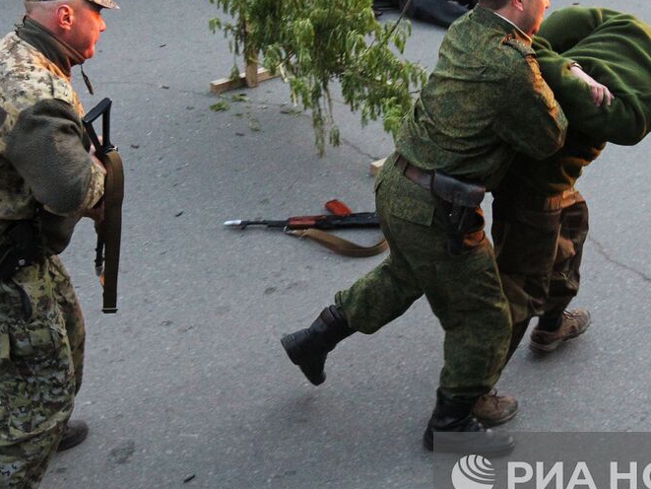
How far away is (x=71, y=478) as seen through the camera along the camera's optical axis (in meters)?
4.52

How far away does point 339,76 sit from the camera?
6.49 m

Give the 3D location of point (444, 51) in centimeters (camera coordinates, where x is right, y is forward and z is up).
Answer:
(39, 412, 64)

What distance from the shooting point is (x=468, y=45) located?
4.00 metres

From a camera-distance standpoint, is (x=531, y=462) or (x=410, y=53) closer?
(x=531, y=462)

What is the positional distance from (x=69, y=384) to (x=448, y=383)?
1.28 meters

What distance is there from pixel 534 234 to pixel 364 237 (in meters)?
1.66

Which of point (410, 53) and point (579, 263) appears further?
point (410, 53)

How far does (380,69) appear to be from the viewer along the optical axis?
628 centimetres

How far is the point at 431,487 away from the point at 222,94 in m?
3.93

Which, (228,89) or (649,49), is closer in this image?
(649,49)

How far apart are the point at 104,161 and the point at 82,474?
1234mm

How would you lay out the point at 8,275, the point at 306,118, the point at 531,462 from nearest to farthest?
the point at 8,275, the point at 531,462, the point at 306,118

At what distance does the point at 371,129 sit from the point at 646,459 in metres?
3.20

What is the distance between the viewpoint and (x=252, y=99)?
763cm

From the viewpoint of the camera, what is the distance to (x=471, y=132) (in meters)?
4.02

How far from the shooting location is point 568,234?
4743 millimetres

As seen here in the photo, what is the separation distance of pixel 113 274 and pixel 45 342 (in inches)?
14.5

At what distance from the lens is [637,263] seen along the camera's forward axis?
223 inches

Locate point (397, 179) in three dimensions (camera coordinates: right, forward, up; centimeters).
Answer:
(24, 420, 22)

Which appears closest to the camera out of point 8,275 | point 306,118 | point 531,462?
point 8,275

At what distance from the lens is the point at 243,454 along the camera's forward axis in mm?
4593

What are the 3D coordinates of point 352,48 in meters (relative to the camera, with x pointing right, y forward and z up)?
(0.13, 6.30, 0.99)
